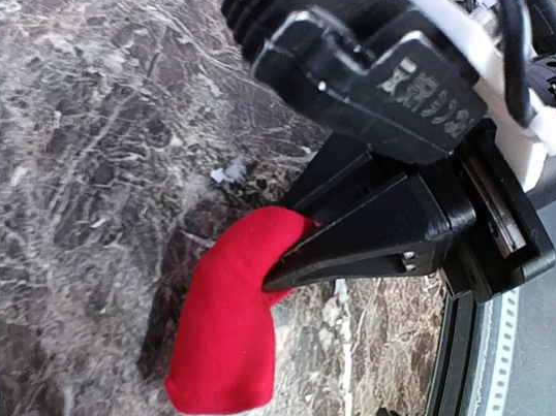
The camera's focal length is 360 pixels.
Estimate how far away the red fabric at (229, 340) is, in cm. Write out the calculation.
Actual size: about 7.6 cm
Edge pixels: (212, 414), (261, 208)
Apparent size = sqrt((261 - 212)^2 + (414 - 208)^2) = 212 px
Distance from the camera = focal length * actual size / apparent size = 360 * 7.6 / 212 = 12.9 cm
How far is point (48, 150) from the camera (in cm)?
12.2
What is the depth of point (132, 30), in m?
0.146
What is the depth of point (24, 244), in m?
0.113
